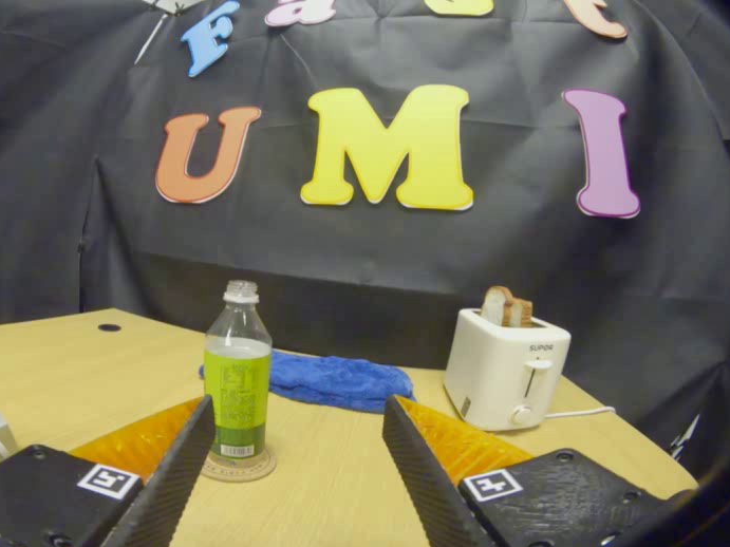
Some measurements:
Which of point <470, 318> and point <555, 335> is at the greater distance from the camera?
point <470, 318>
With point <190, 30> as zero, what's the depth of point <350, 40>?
-19.7 cm
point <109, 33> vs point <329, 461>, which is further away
point <109, 33>
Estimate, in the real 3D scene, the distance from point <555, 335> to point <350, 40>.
92.2 cm
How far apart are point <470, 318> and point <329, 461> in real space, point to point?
30.5 cm
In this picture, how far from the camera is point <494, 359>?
38.8 cm
